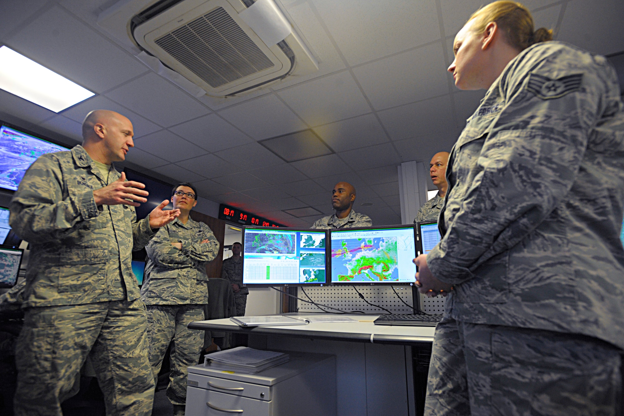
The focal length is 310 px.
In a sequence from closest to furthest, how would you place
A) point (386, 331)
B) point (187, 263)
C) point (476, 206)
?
1. point (476, 206)
2. point (386, 331)
3. point (187, 263)

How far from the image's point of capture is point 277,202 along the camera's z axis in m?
5.88

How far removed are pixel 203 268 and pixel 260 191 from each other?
2.90 metres

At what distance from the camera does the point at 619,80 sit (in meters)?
2.57

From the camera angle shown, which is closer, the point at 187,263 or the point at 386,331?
the point at 386,331

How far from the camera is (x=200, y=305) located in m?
2.38

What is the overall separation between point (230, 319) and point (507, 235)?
3.89 feet

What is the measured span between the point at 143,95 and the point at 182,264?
1.58 metres

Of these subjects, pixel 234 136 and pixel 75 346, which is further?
pixel 234 136

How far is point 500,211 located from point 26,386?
1.53 metres

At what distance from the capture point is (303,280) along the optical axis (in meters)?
1.67

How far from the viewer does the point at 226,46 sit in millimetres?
2074

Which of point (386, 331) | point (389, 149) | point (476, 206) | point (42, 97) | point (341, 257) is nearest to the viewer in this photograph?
point (476, 206)

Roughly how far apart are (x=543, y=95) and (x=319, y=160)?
3594 mm

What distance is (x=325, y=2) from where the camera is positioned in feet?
6.07

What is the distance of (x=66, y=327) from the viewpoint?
1.10m

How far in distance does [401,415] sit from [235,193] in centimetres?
451

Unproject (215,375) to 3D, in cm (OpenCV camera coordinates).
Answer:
(-37, 64, 117)

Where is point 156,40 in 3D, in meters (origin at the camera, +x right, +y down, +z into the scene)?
(-1.02, -1.10, 2.02)

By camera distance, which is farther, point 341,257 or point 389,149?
point 389,149

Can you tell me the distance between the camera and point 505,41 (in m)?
0.77

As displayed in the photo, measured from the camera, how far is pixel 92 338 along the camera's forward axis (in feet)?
3.84

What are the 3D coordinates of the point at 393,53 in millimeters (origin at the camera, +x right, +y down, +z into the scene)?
(602, -1140, 2266)
